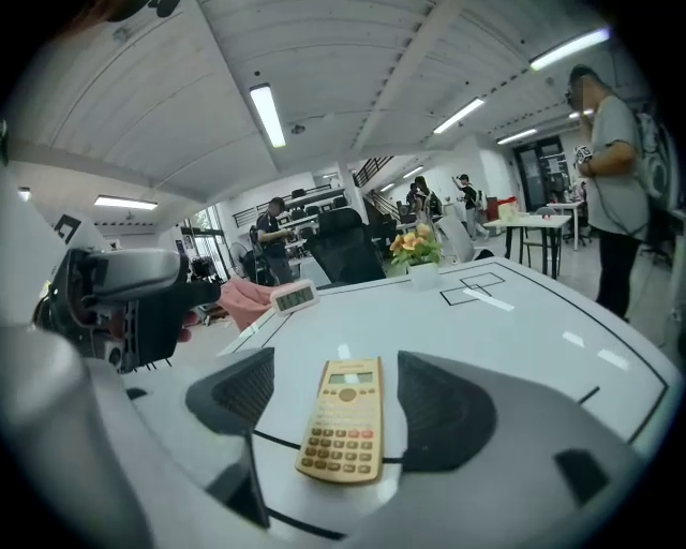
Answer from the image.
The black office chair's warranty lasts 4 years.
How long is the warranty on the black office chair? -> 4 years
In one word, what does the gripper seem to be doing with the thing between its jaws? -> Grasping
Which of the spot at (473, 322) and the calculator located at (346, 419) is at the greater distance from the camera? Reply in plain English. -> Of the spot at (473, 322) and the calculator located at (346, 419), the more distant from the viewpoint is the spot at (473, 322).
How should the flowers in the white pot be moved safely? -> Hold them by the pot and keep it upright so the petals and stems aren't crushed.
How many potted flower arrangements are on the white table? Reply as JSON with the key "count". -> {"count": 1}
